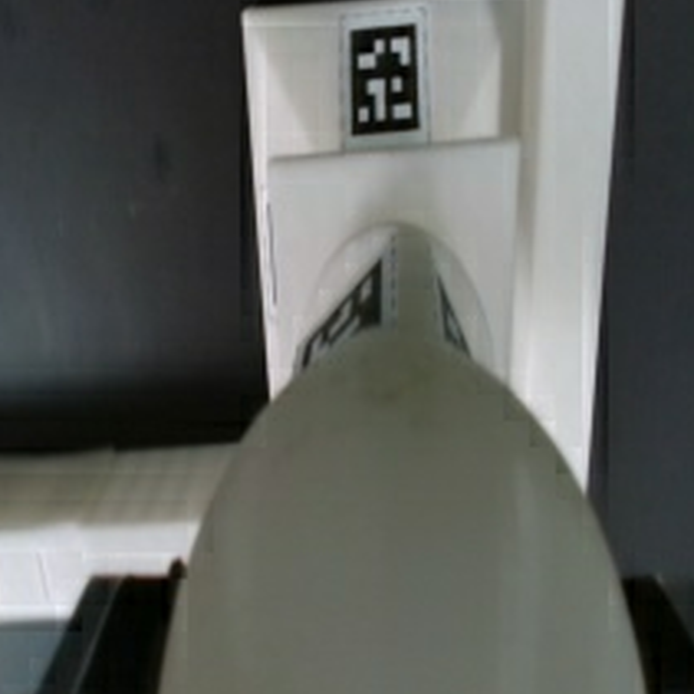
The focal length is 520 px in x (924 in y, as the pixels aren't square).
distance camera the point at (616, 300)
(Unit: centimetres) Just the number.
18.6
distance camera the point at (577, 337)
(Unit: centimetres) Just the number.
15.8
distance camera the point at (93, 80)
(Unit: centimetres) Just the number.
17.5
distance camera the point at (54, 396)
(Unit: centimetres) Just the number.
20.2
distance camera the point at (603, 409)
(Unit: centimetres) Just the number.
19.6
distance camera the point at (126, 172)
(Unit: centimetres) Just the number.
18.2
